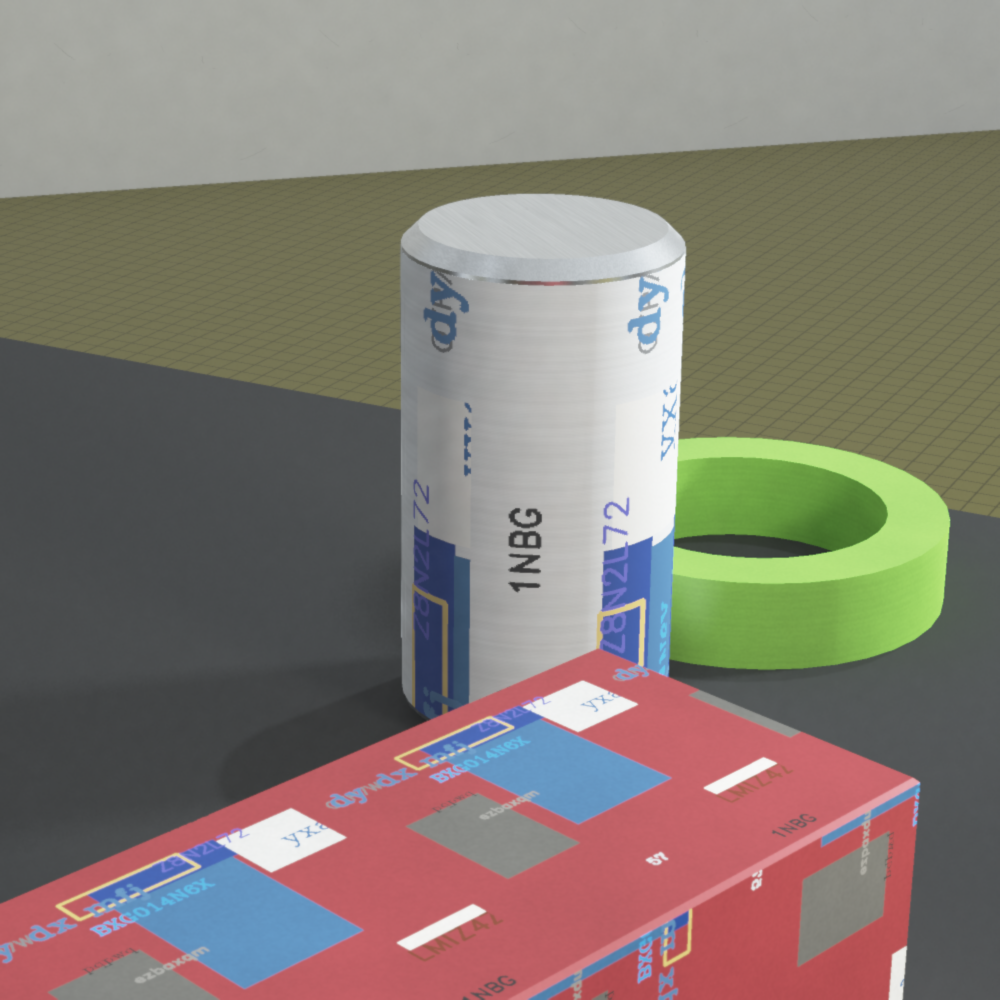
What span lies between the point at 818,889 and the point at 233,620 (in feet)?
1.058

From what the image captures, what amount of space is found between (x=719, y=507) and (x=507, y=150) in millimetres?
3161

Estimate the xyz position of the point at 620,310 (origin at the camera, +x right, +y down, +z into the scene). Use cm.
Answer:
(2.7, -4.2, 54.8)

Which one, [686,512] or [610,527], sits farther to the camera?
[686,512]

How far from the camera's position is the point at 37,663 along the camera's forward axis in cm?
63.2

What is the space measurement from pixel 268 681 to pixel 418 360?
0.105 m

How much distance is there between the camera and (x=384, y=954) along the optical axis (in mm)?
323

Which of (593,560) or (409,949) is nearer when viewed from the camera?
(409,949)

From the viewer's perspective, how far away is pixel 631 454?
563mm

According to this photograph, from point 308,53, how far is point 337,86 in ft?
0.223

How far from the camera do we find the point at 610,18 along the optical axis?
12.490 ft

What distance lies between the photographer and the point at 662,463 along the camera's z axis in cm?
57.4

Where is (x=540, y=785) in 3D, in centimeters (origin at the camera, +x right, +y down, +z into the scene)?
(0.6, 4.3, 36.7)

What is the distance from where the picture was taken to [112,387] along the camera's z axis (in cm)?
83.7

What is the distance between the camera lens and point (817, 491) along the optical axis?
70.6 centimetres

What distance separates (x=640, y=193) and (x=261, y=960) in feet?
11.136

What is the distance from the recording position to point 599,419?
0.555 m

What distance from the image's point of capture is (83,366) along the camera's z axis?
857mm

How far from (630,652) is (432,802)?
224 millimetres

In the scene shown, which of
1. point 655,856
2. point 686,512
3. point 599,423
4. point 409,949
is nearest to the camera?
point 409,949

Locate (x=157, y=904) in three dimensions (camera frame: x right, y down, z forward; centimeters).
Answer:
(-4.6, 5.5, 33.4)

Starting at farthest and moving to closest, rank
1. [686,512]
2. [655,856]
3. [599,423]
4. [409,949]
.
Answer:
[686,512] → [599,423] → [655,856] → [409,949]

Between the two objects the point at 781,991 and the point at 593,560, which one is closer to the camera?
the point at 781,991
